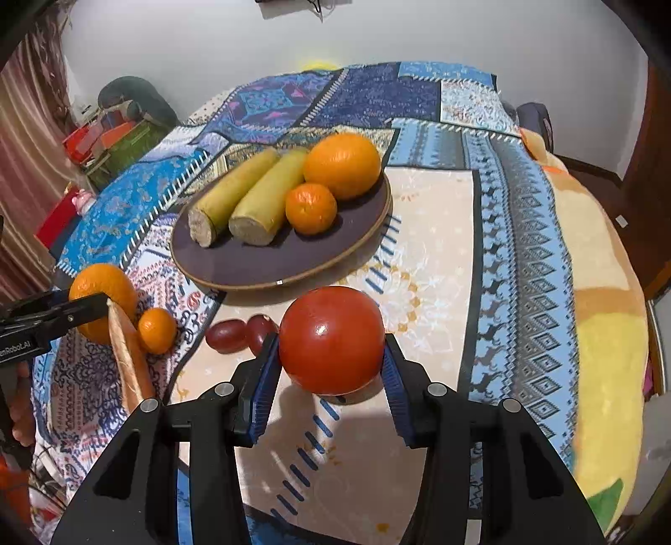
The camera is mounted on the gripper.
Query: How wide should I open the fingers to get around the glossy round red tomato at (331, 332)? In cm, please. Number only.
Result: 4.3
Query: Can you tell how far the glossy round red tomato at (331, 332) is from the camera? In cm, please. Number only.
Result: 9.6
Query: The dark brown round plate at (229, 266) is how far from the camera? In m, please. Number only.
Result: 0.183
